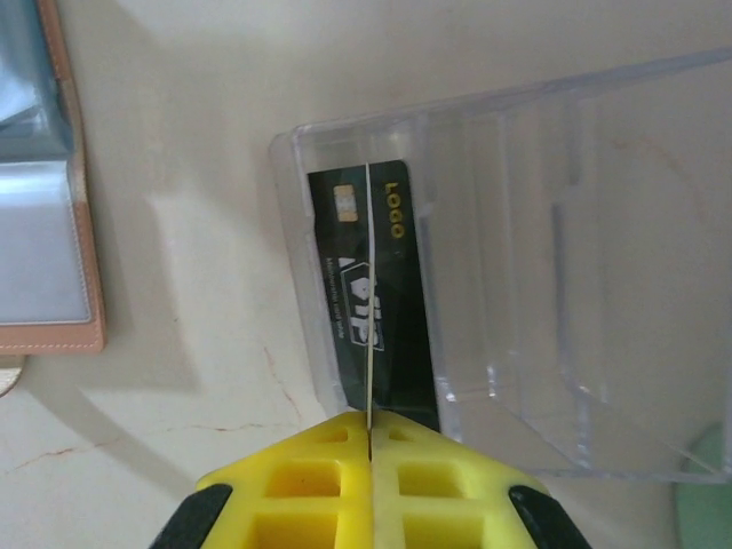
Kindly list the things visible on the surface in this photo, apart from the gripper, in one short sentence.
There are a dark VIP card, a clear plastic holder, a tan-edged item with clear sleeves, and part of a green object.

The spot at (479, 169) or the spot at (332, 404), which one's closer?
the spot at (479, 169)

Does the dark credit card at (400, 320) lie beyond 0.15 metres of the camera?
no

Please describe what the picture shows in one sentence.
A yellow gripper holds a thin, flat item edge-on above a dark VIP membership card in a clear plastic holder, with a tan-edged item with clear sleeves to the left on a pale surface.

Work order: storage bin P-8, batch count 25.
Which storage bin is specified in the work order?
The specified storage bin is P-8.

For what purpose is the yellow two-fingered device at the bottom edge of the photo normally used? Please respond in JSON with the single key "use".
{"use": "gripping and holding objects"}

